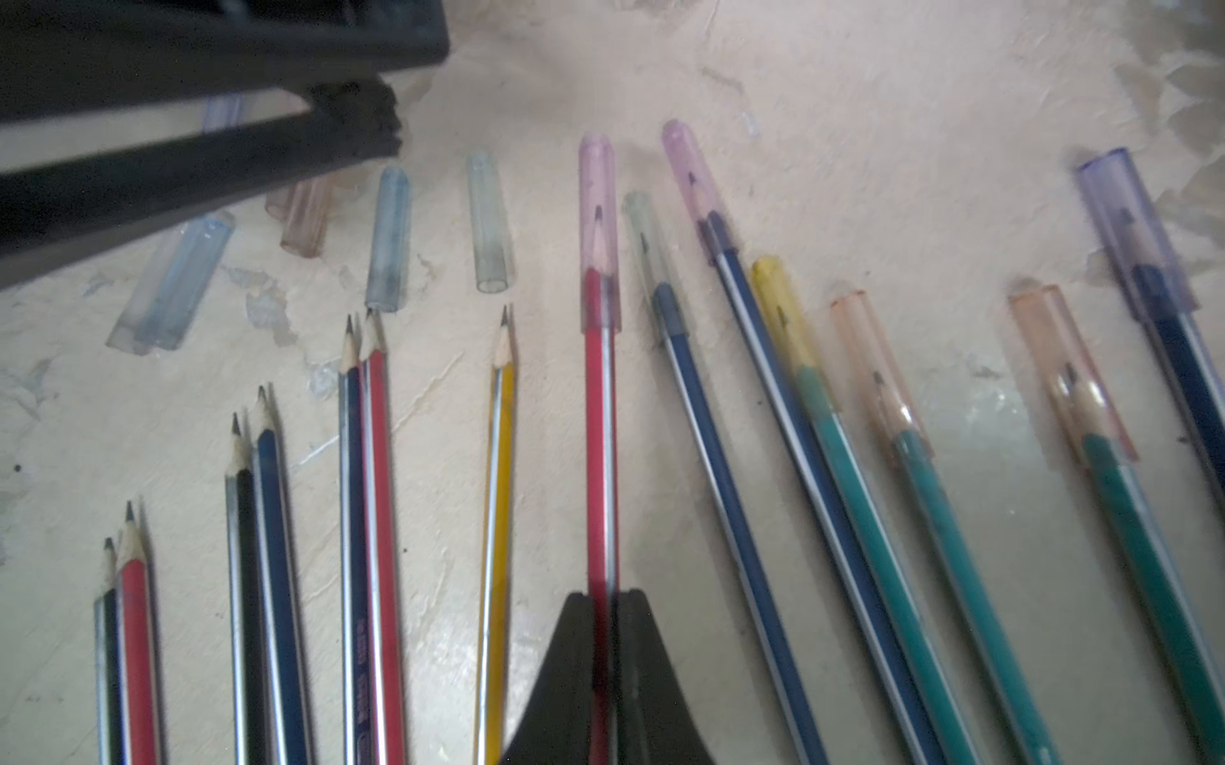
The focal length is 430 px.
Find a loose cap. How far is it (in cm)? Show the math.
Location: (388, 238)
Edge pixels: (383, 312), (400, 165)
Apparent size = sqrt((400 - 383)**2 + (312 - 165)**2) = 148 px
Real size ~ 5.4 cm
Distance = focal length * real size / apparent size = 430 * 5.4 / 148 = 15.7 cm
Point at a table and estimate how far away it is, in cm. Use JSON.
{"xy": [895, 99], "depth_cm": 14.3}
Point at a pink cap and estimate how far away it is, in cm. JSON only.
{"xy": [598, 218], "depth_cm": 14.4}
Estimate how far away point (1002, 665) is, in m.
0.107
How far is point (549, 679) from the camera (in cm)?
7.0
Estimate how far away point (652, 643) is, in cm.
7.8
